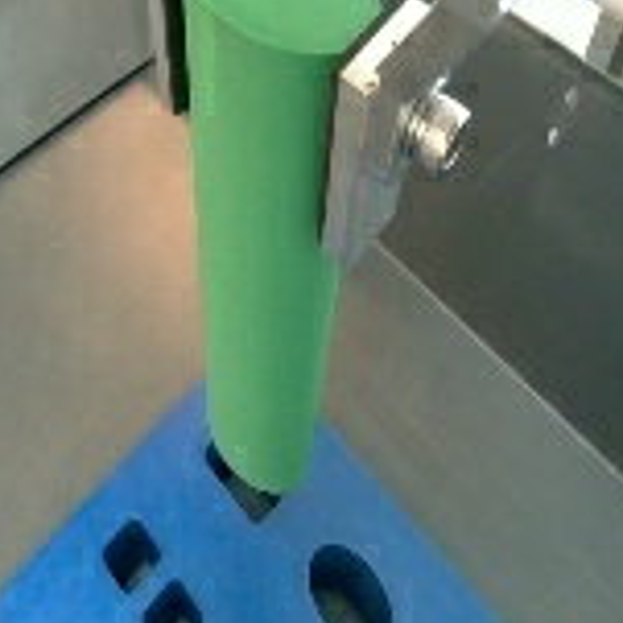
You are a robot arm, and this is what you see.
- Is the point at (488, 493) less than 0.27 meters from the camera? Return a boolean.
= False
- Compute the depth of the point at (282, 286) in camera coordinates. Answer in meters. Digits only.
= 0.151
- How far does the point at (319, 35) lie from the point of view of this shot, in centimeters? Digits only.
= 11.5
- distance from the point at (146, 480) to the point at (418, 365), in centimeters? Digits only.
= 19.7
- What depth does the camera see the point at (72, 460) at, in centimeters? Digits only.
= 38.8
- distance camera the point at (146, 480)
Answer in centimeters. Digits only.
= 33.6
